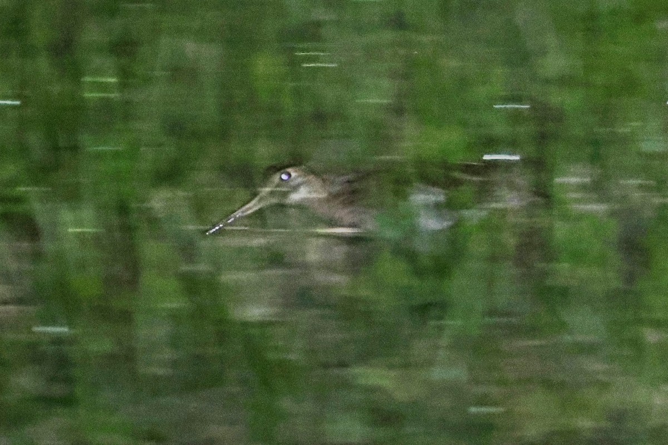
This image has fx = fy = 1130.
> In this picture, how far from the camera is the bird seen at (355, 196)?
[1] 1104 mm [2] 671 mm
1
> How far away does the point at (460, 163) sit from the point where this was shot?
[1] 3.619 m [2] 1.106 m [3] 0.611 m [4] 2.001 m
2
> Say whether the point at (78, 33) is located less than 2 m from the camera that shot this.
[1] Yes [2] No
1
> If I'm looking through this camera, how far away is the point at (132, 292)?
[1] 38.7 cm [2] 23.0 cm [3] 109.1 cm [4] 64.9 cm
3
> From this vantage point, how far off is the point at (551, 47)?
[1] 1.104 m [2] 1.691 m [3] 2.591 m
1
